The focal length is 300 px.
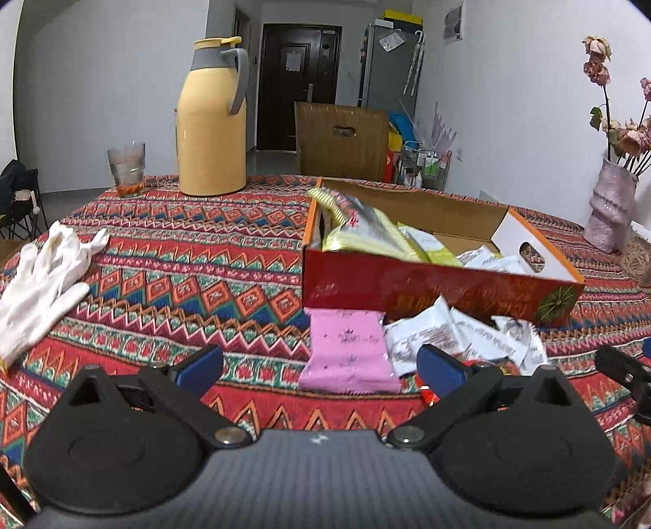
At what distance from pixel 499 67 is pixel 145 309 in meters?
1.844

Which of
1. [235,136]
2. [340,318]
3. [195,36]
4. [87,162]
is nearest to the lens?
[340,318]

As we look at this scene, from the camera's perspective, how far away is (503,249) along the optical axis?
430mm

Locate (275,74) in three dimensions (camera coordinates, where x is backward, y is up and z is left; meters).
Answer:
(-3.871, 2.991, 0.692)

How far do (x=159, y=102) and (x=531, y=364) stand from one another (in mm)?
3015

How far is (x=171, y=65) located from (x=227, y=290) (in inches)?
108.95

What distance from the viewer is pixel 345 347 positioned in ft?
0.749

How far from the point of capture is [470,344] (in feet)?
0.774

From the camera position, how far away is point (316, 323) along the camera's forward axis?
24.9 centimetres

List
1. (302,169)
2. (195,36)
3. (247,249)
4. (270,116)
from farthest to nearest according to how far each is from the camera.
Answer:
(270,116) > (195,36) > (302,169) > (247,249)

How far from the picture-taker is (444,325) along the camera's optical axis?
223 millimetres

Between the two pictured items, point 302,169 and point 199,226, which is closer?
point 199,226

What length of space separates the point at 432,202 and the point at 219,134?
0.384m

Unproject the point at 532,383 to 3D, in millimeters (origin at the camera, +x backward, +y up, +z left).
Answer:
(-76, -36, -69)

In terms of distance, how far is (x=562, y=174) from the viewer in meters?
0.846

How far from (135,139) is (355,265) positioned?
118.71 inches

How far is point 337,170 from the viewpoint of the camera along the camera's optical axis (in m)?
1.149

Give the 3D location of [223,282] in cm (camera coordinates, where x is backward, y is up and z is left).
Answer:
(-31.4, -1.1, 10.4)

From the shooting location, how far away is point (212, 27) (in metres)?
1.931

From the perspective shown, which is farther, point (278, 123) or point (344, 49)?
point (278, 123)

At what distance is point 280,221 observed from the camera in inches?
18.01

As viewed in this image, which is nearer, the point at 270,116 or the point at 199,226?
the point at 199,226

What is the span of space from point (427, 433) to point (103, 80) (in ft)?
11.221
